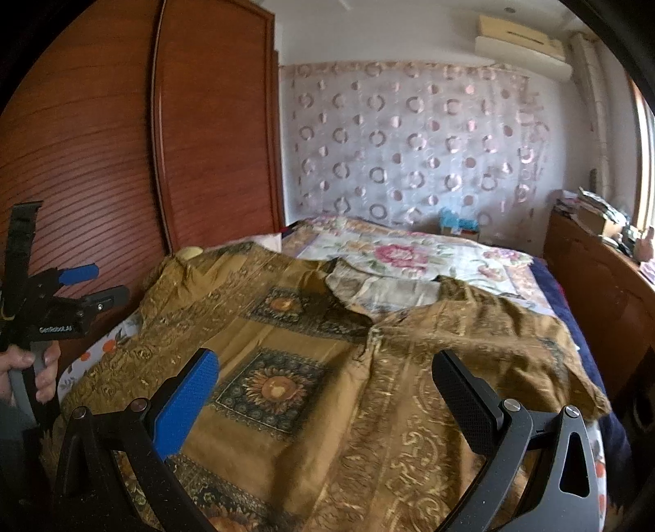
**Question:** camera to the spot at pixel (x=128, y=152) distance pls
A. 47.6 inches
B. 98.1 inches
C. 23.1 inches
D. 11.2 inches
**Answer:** C.

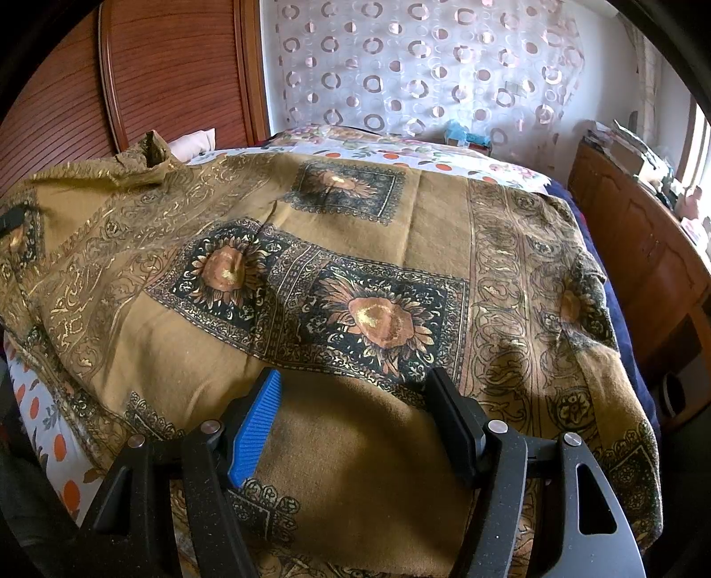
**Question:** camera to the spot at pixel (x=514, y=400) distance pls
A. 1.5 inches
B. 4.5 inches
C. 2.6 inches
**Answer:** B.

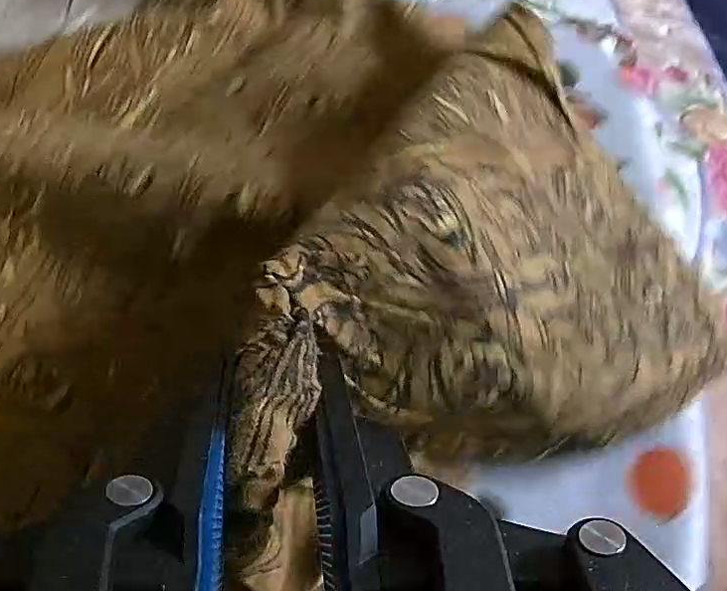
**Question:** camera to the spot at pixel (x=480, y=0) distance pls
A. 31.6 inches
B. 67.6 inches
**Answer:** A.

